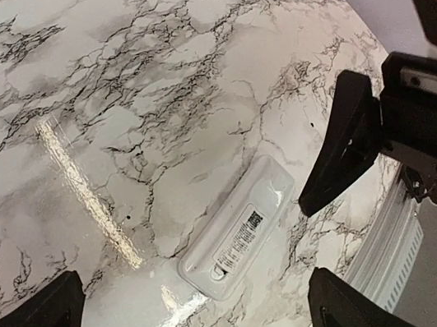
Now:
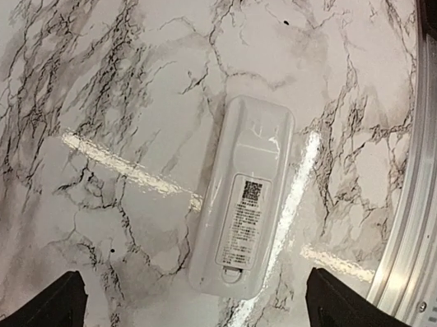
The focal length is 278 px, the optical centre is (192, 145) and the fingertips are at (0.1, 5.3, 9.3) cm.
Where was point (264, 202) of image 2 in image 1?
[259, 231]
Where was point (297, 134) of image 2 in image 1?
[290, 200]
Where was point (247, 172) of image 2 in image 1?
[256, 205]
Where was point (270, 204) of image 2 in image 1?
[261, 235]
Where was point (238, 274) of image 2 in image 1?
[222, 274]
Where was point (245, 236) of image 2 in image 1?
[239, 248]
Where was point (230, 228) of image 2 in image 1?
[232, 237]
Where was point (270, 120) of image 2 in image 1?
[282, 180]
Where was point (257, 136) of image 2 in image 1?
[270, 186]
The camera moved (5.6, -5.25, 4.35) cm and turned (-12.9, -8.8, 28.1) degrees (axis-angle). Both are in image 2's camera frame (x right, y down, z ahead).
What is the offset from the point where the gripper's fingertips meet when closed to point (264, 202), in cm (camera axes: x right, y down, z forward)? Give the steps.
Same point in image 1: (259, 231)
Lens distortion: small
With the camera's turn undone = (259, 231) rotated by (12.9, 8.8, -28.1) degrees = (321, 118)
Shift in y = 118 - 202 = -84 px
Pixels from centre = 118 - 145 = -27 px
Depth = (focal length * move down - pixels from centre * move ahead) / shift = (278 * (-5.25) - (-27) * 4.35) / (-84) = (-1459.5 - (-117.45)) / (-84) = -1342.05 / (-84) = 16.0 cm
Right of the camera ~ 4.3 cm
Down from the camera ~ 3.4 cm
From the fingertips = (right, down, depth) - fingertips = (4.3, 3.4, 16.0) - (0.1, 5.3, 9.3) = (4.2, -1.9, 6.7) cm
Would the fingertips close on that exact spot? no
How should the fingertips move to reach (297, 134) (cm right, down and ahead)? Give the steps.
Same point in image 1: (290, 200)
Lens distortion: small
With the camera's turn undone = (290, 200) rotated by (12.9, 8.8, -28.1) degrees = (340, 74)
Shift in y = 74 - 134 = -60 px
Pixels from centre = 74 - 145 = -71 px
Depth = (focal length * move down - pixels from centre * move ahead) / shift = (278 * (-5.25) - (-71) * 4.35) / (-60) = (-1459.5 - (-308.85)) / (-60) = -1150.65 / (-60) = 19.2 cm
Right of the camera ~ 7.6 cm
Down from the camera ~ -0.8 cm
From the fingertips = (right, down, depth) - fingertips = (7.6, -0.8, 19.2) - (0.1, 5.3, 9.3) = (7.5, -6.1, 9.9) cm
Would the fingertips close on that exact spot? no
